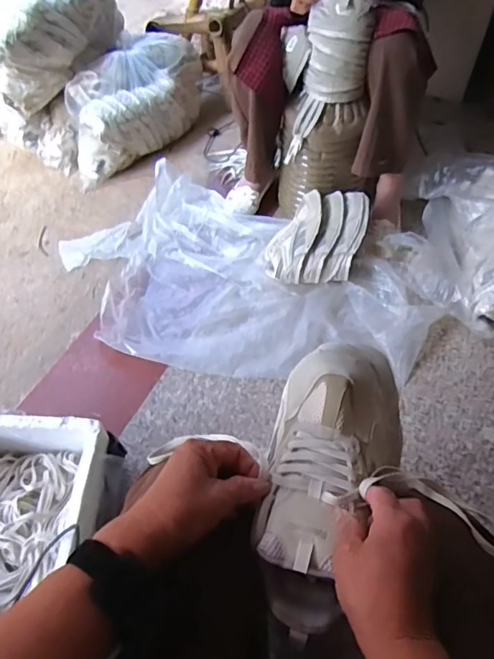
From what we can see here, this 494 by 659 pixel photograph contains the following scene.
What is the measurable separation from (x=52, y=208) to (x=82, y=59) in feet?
1.354

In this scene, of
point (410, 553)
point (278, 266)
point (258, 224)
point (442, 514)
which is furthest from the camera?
point (258, 224)

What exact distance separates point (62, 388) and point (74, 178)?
29.14 inches

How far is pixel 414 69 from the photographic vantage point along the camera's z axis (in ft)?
3.117

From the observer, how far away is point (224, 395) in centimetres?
99.5

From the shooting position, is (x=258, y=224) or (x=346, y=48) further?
(x=258, y=224)

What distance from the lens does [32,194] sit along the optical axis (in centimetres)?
147.8

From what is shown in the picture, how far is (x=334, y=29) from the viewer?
3.027ft

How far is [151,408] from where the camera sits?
982mm

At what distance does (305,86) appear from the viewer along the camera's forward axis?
1036 millimetres

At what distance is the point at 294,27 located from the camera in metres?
0.985

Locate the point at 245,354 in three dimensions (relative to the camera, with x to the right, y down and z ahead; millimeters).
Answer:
(-4, 53, 1050)

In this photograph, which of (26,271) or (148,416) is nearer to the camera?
(148,416)

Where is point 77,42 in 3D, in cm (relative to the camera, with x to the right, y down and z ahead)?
(-45.2, -76.4, 134.6)

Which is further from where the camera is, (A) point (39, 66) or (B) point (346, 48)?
(A) point (39, 66)

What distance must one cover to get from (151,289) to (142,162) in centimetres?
55.2

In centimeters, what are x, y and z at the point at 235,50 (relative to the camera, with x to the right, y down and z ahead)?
(-2.4, -55.6, 100.8)

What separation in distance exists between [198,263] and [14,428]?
1.830ft

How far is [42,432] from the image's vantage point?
806mm

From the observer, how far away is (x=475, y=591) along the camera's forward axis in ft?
1.282

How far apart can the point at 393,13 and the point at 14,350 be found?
3.275 feet

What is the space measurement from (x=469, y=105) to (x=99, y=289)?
50.61 inches

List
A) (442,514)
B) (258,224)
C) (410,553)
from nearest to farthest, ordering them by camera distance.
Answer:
1. (410,553)
2. (442,514)
3. (258,224)
